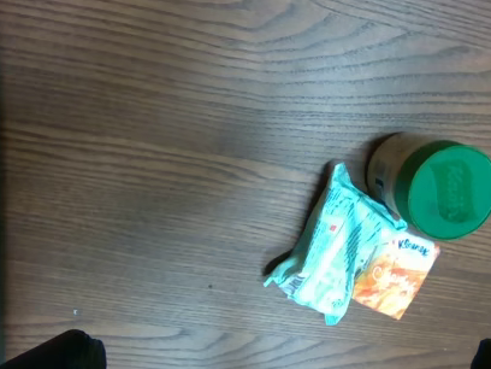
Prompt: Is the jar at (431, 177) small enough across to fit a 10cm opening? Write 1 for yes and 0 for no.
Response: 1

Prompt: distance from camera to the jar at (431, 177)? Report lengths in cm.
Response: About 25.3cm

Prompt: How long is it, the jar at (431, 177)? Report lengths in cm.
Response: About 9.7cm

